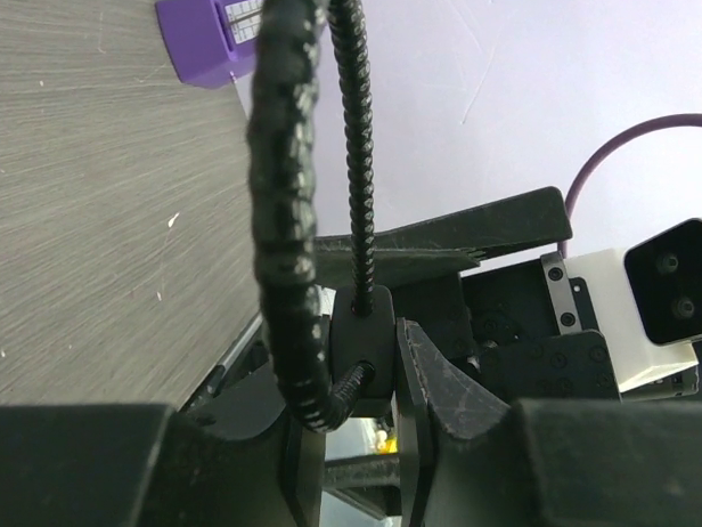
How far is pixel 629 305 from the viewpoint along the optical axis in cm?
20.1

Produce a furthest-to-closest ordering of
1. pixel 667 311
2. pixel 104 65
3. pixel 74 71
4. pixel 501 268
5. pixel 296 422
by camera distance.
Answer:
pixel 104 65, pixel 74 71, pixel 501 268, pixel 667 311, pixel 296 422

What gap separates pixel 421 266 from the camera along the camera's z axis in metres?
0.19

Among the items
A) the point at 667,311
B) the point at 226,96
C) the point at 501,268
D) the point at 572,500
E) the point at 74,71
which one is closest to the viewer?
the point at 572,500

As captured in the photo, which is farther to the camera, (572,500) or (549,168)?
(549,168)

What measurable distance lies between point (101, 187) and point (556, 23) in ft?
2.05

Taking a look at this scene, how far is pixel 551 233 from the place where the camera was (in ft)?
0.63

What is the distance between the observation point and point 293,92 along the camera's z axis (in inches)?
2.09

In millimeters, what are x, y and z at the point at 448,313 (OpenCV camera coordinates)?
(42, 21, 211)

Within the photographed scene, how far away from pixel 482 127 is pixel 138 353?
575 millimetres

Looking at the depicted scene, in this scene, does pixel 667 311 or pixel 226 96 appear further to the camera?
pixel 226 96

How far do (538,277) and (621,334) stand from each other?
4.1 centimetres

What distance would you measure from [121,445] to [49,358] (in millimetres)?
361

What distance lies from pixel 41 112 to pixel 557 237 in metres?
0.38

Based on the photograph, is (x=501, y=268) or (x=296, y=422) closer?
(x=296, y=422)

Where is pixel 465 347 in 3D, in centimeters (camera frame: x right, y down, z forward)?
(4.8, 3.5, 20.5)

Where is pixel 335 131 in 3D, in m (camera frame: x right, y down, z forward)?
(-0.023, -0.206, 0.772)

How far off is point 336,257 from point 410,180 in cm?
64.2

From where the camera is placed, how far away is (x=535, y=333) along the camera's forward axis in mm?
212

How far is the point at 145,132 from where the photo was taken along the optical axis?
49.8 centimetres

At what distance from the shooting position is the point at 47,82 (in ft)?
1.29

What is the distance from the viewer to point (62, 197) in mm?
379

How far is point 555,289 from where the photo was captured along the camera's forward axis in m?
0.21
